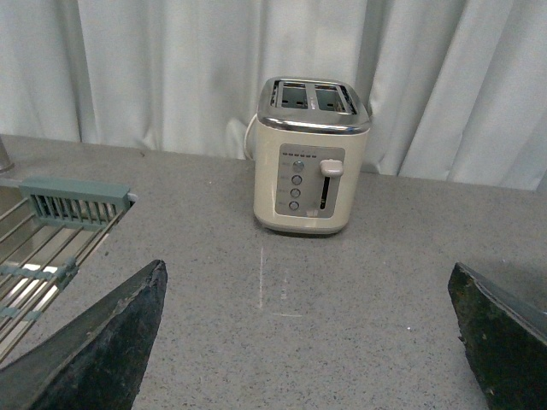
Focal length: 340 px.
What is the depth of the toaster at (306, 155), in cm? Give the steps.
True size ≈ 14.5 cm
Opposite edges: (254, 150), (362, 161)
Apparent size = √((362 - 254)² + (161 - 150)²) = 109 px
Depth = focal length · true size / apparent size = 340 · 14.5 / 109 = 45.2 cm
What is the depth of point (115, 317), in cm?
7.3
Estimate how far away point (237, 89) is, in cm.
67.4
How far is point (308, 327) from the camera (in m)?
0.384
